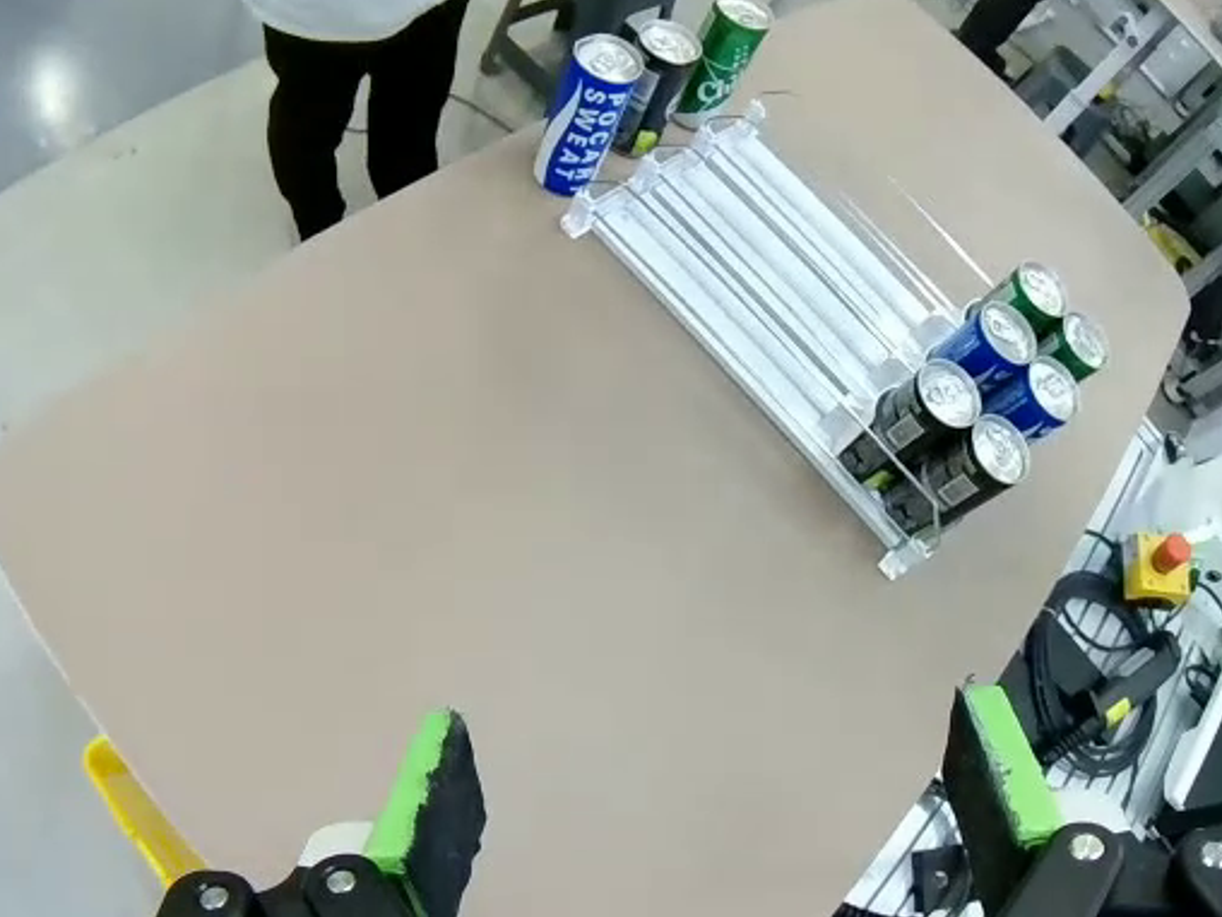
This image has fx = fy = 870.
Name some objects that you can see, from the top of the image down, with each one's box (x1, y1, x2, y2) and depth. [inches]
1. blue soda can: [534, 34, 645, 197]; 23.0 in
2. gray plastic stool: [1015, 46, 1114, 156]; 85.9 in
3. green soda can: [984, 262, 1066, 337]; 24.3 in
4. blue soda can: [931, 298, 1037, 392]; 22.8 in
5. green soda can: [1039, 313, 1109, 380]; 24.0 in
6. blue soda can: [984, 356, 1080, 440]; 22.7 in
7. black soda can: [840, 359, 981, 491]; 22.0 in
8. black soda can: [885, 414, 1030, 534]; 21.9 in
9. yellow emergency stop box: [1123, 532, 1191, 607]; 34.1 in

